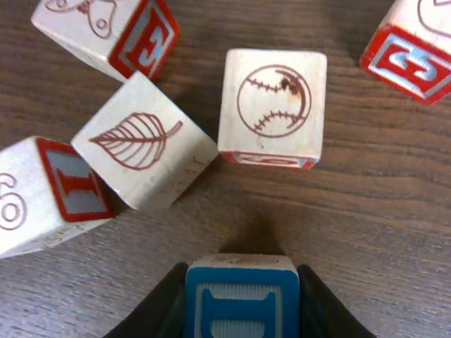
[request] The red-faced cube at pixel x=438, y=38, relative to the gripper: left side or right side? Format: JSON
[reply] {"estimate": "right"}
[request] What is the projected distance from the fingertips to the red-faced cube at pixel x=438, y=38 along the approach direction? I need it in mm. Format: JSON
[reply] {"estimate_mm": 19}
